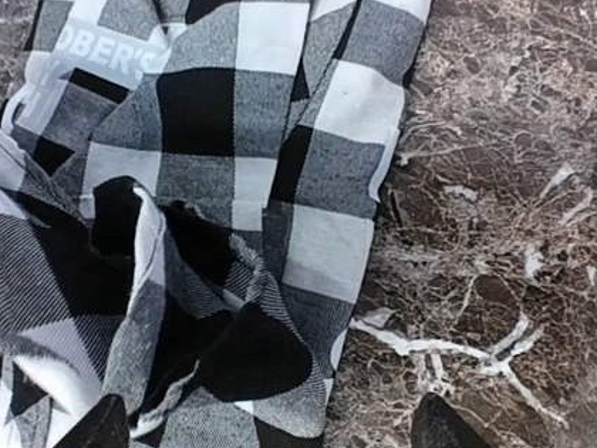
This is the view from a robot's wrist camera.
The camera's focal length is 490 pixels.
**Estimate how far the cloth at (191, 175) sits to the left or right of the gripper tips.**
3.5 centimetres to the left

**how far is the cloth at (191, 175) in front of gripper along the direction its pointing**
about 13.2 centimetres

